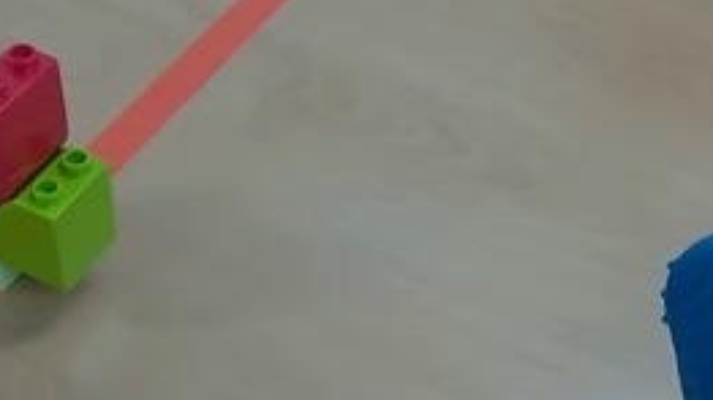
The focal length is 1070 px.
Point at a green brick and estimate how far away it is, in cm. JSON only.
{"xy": [55, 224], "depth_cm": 36.2}
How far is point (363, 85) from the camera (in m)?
0.496
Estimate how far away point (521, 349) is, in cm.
40.3
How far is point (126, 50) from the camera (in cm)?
50.2
